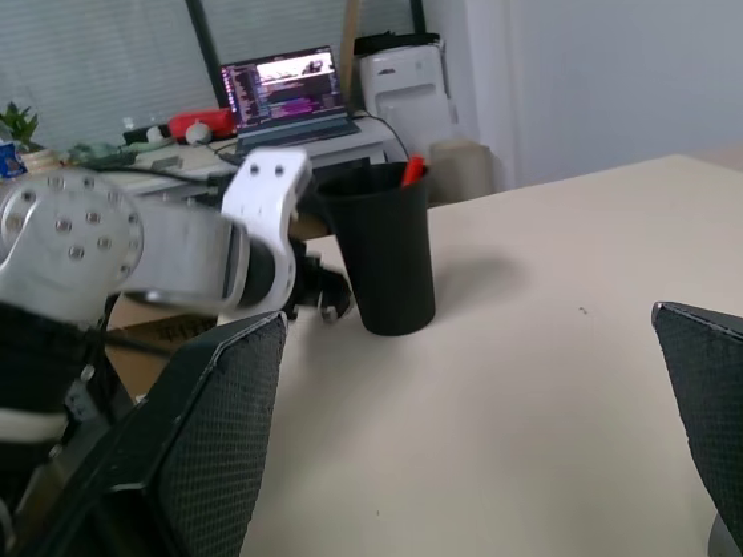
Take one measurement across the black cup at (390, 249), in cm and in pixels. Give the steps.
True size ≈ 6.3 cm
Endpoints: (341, 253), (429, 247)
Size in pixels = √((429 - 341)² + (253 - 247)²) = 88 px
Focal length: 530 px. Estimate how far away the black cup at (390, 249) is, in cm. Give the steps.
Distance = focal length · true size / size in pixels = 530 · 6.3 / 88 = 37.9 cm
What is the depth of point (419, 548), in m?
0.238
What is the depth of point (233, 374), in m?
0.075
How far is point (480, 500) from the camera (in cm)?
25.6
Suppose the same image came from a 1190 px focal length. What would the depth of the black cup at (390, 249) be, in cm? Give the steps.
Distance = focal length · true size / size in pixels = 1190 · 6.3 / 88 = 85.2 cm
